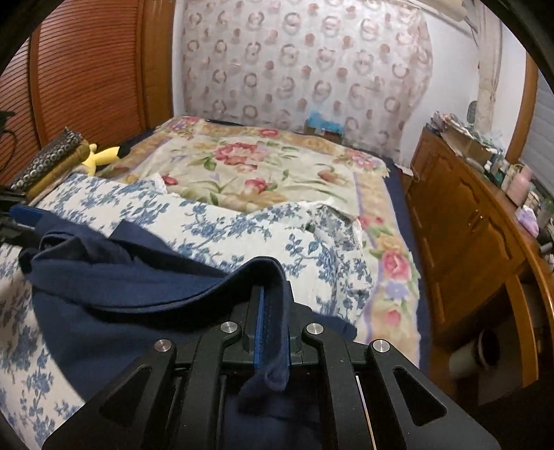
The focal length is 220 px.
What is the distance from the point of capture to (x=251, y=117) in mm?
1871

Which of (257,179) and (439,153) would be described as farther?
(439,153)

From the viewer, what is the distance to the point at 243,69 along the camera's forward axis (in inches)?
61.57

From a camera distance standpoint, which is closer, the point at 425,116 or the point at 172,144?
the point at 172,144

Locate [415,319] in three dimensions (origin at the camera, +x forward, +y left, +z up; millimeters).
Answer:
(447, -373, -250)

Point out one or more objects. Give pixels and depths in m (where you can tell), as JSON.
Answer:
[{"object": "navy garment", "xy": [120, 278]}, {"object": "rose-patterned blanket", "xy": [242, 166], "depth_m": 0.901}, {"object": "yellow plush toy", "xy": [103, 156], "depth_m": 0.602}, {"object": "blue-and-white cover", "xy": [225, 226], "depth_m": 0.238}, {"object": "cluttered wooden dresser", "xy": [469, 243]}]

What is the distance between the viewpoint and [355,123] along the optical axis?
1643 mm

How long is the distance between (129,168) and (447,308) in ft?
5.646

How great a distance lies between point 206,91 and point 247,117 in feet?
1.704

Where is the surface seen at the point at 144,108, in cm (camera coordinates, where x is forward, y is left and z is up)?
(104.5, 85.2, 76.7)

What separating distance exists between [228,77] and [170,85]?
663mm

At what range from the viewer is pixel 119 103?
835 millimetres

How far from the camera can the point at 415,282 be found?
0.542 metres

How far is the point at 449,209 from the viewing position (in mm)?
1016

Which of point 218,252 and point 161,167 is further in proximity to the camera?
point 161,167

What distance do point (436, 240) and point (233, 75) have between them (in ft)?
6.977

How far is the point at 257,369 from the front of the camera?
0.061m

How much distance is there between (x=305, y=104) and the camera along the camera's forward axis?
1.688m
